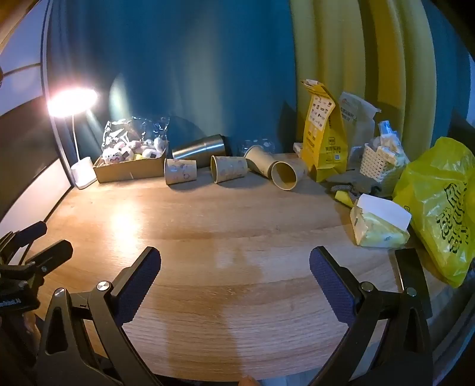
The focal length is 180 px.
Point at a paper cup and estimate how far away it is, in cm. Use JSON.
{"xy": [178, 170], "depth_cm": 44.7}
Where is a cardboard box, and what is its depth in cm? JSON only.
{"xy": [147, 168], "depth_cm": 48.9}
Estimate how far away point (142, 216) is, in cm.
37.4
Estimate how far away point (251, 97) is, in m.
0.504
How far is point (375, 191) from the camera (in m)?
0.314
